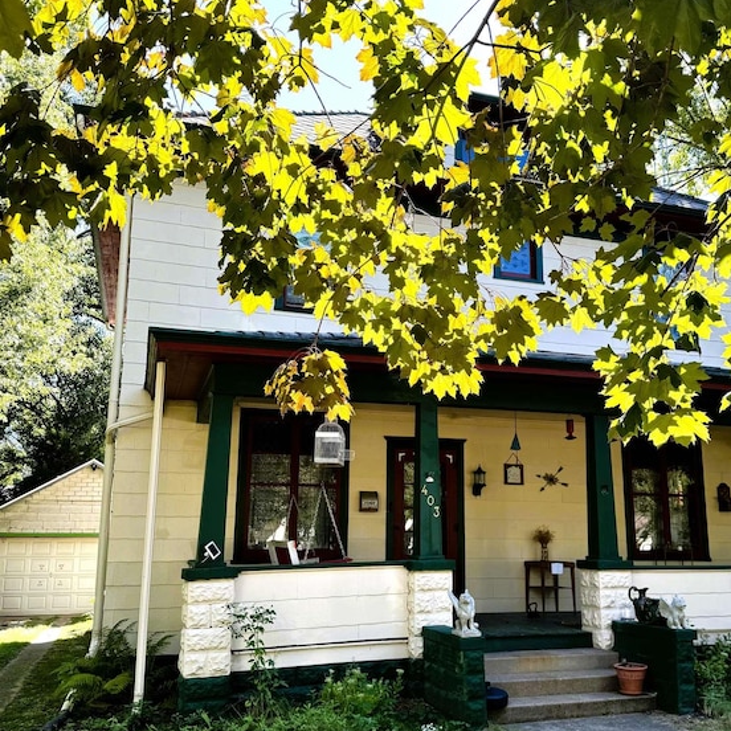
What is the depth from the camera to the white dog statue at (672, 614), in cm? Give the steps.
Edges: (675, 595), (675, 629)
Actual size across the line of sight ≈ 35.6 cm
Size in pixels = 629 − 595 = 34 px
Focal length ≈ 710 px
Depth = focal length × actual size ÷ size in pixels = 710 × 35.6 ÷ 34 = 743.4 cm
